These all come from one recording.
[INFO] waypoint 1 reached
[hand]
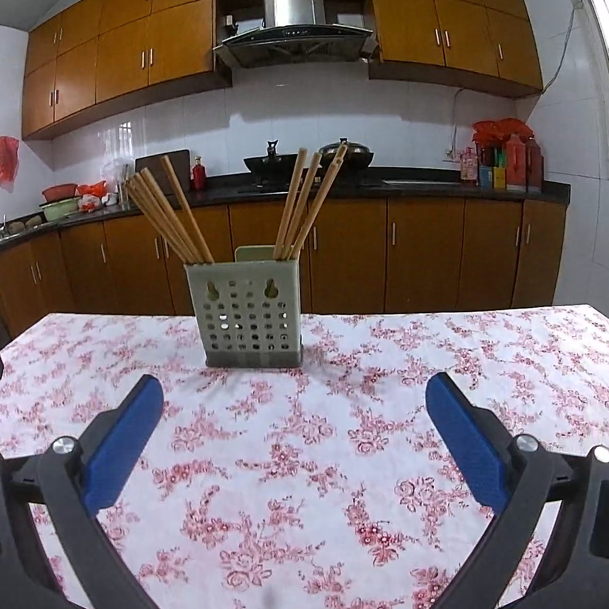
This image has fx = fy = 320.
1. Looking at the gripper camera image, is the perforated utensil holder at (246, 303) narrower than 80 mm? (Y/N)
N
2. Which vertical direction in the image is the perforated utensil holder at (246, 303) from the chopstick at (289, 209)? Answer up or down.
Down
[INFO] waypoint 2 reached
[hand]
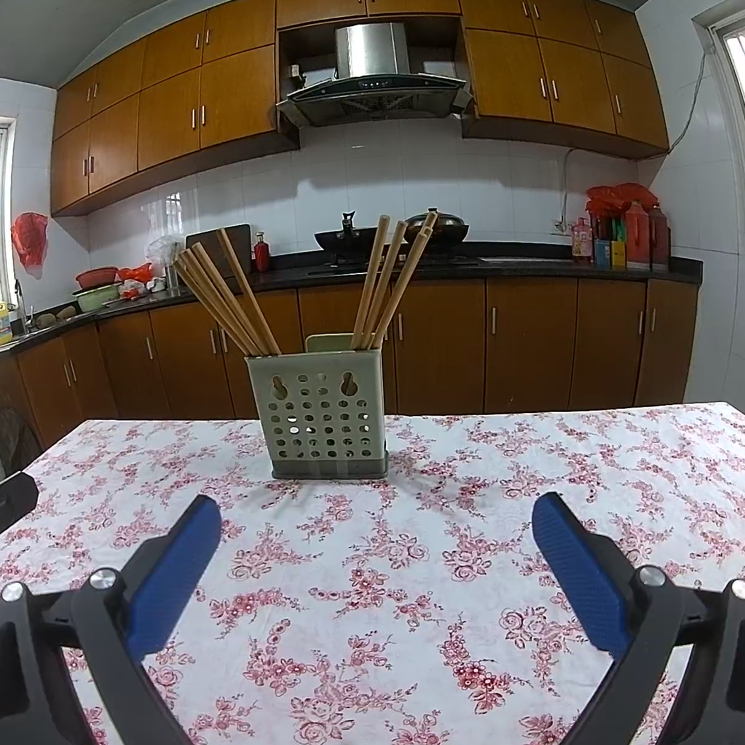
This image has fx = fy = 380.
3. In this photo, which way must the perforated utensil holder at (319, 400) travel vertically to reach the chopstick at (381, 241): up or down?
Up
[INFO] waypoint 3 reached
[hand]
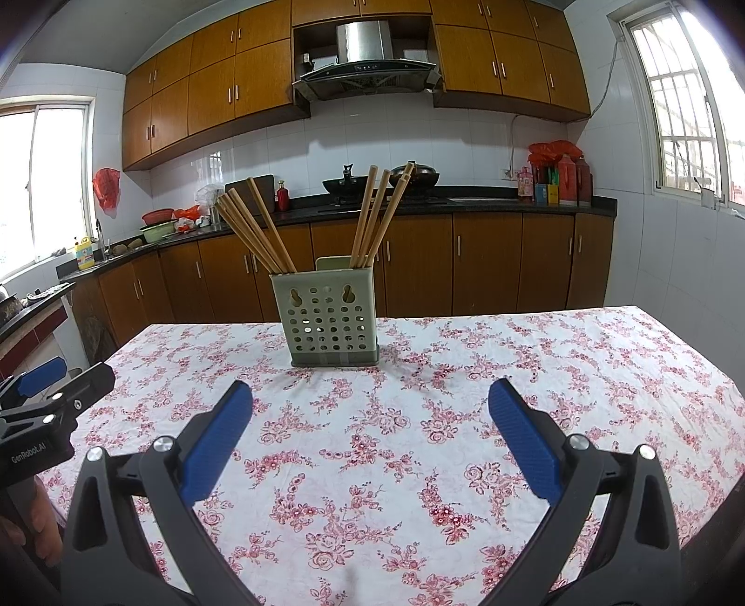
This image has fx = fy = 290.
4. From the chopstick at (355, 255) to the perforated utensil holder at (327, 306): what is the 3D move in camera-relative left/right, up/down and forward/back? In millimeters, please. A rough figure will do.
Left by 38 mm / down by 59 mm / forward by 33 mm
